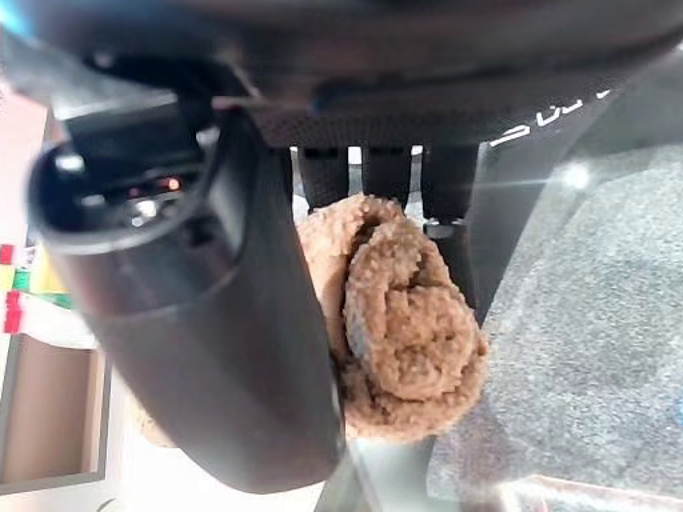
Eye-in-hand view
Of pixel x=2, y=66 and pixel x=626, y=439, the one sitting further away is pixel x=626, y=439.
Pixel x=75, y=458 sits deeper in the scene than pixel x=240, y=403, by 124.4 centimetres.
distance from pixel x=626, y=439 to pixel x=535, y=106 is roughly 58.6 centimetres
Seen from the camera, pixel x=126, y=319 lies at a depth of 6.3 centimetres.
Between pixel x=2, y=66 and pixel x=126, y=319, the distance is 3.8 centimetres.
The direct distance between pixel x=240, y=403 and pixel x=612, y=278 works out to 58.2 centimetres.
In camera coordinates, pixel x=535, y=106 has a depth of 6.1 centimetres.
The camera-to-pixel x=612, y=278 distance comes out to 52.5 centimetres.
